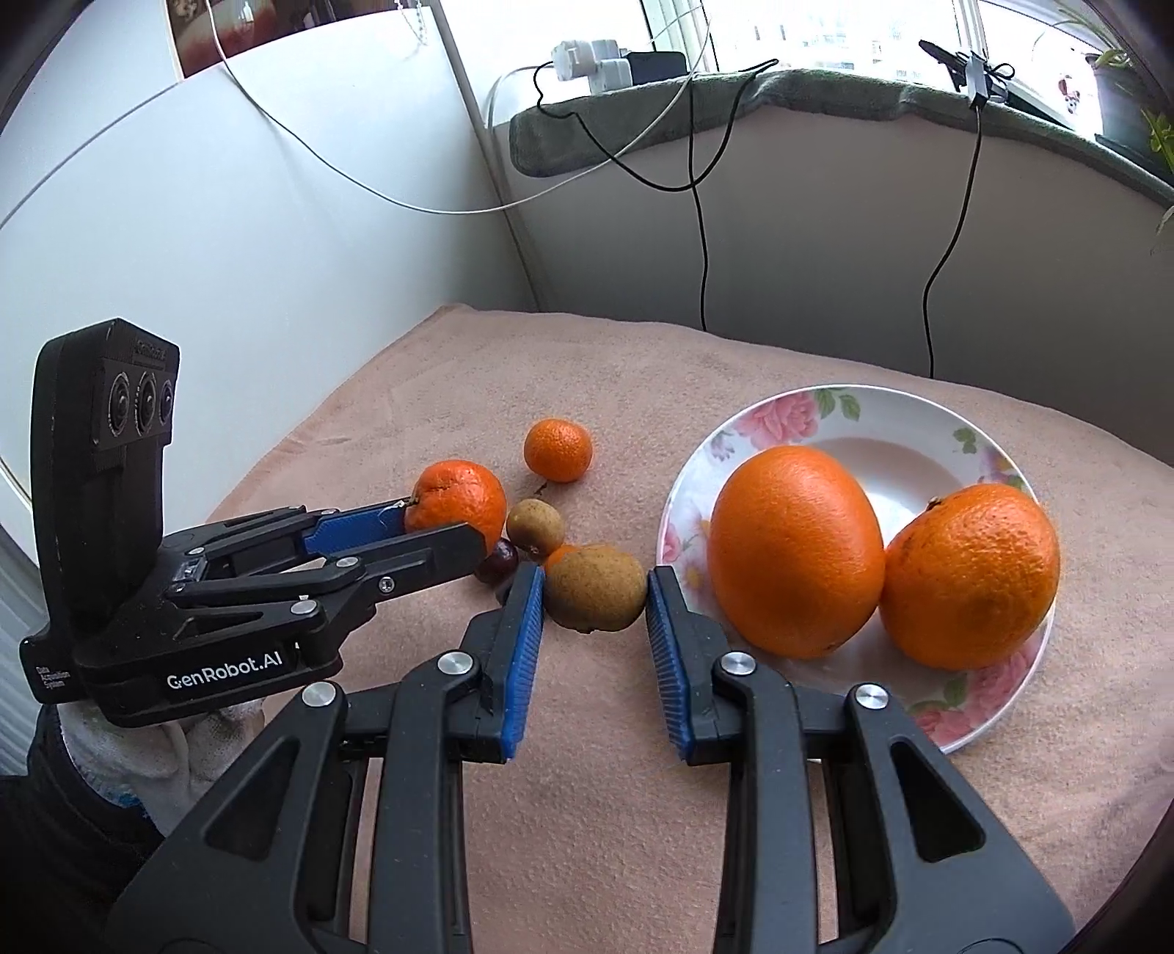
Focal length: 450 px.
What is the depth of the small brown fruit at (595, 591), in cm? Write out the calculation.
True span: about 2.2 cm
Endpoints: (595, 544), (595, 629)
Span in pixels = 629 - 544 = 85 px
Distance = focal length * true span / span in pixels = 450 * 2.2 / 85 = 11.6 cm
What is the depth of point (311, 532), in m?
0.157
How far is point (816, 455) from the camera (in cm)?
14.3
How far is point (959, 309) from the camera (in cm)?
28.6
